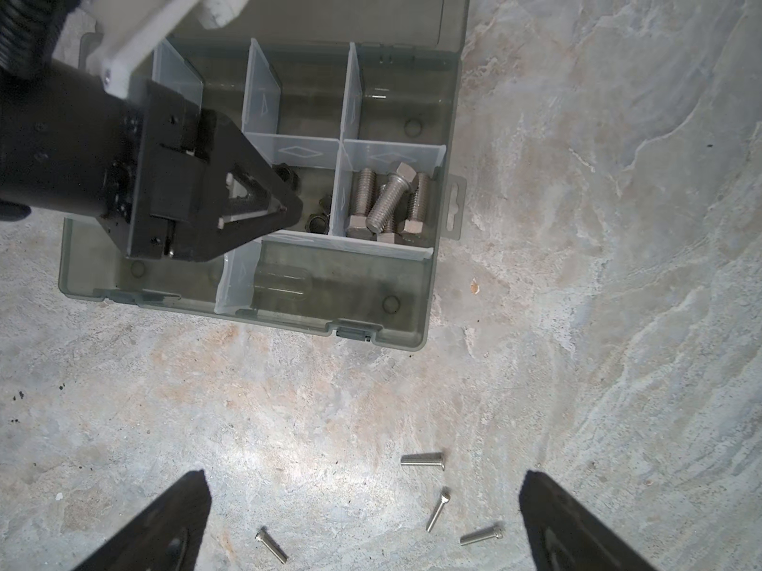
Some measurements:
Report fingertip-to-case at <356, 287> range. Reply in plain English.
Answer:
I'd put it at 0.197 metres.
